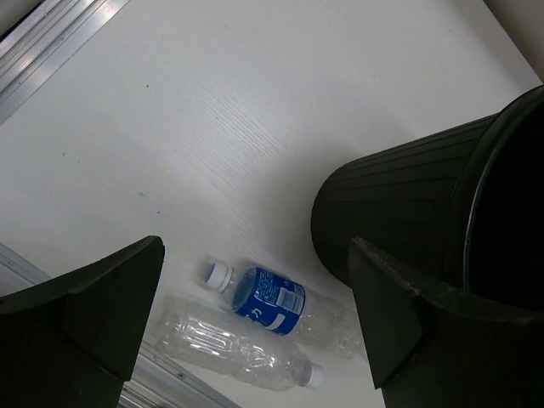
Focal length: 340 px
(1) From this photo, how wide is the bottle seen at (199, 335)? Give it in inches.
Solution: around 2.4 in
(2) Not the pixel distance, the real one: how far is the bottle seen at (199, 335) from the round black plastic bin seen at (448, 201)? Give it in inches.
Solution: around 11.1 in
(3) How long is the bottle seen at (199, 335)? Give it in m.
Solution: around 0.215 m
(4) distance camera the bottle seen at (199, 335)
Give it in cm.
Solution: around 36.3 cm
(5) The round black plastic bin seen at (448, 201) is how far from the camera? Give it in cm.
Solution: around 20.6 cm
